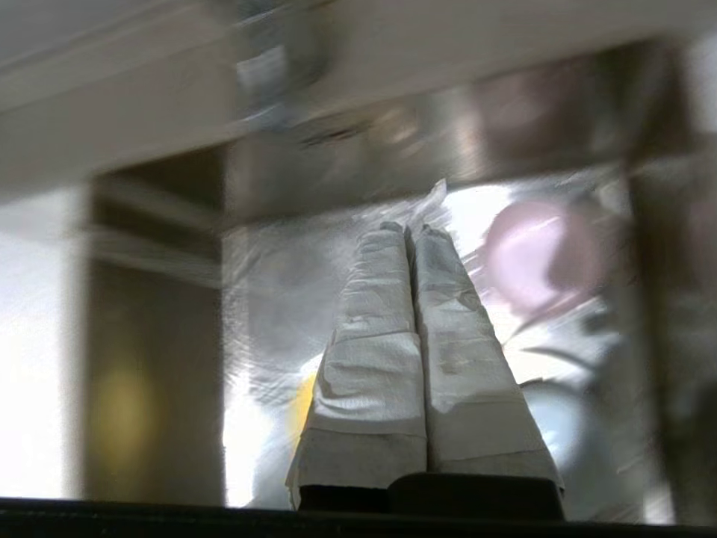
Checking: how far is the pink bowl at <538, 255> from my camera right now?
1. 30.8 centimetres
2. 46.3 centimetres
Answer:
2.
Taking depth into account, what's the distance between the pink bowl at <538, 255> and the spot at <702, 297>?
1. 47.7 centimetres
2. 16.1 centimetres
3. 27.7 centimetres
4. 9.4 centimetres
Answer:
2.
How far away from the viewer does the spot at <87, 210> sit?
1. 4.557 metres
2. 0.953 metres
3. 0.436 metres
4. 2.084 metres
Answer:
3.
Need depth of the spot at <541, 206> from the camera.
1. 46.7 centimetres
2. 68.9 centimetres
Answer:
1.
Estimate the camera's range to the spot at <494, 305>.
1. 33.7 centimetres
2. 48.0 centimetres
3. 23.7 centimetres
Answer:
2.
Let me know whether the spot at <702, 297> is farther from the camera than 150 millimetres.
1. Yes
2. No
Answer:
1.
